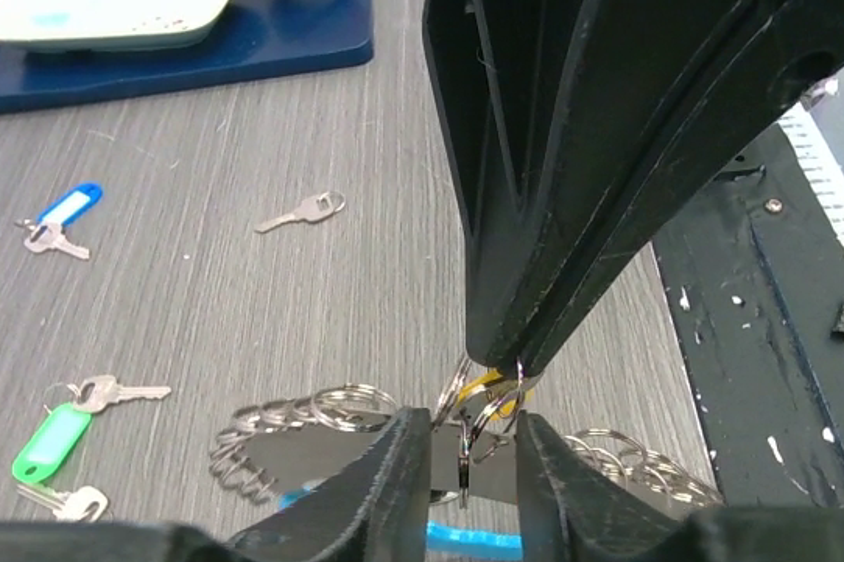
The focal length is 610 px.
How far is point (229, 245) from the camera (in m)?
0.389
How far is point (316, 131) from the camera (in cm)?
44.5
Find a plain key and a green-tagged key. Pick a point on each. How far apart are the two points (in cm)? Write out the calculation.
Plain key: at (323, 206), depth ≈ 40.0 cm
Green-tagged key: at (64, 427), depth ≈ 32.0 cm
Difference in the image plane ≈ 17.8 cm
Depth difference = 40.0 − 32.0 = 8.0 cm
Total distance = √(difference in the image plane² + depth difference²) = √(17.8² + 8.0²) = 19.5 cm
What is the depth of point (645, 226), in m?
0.106
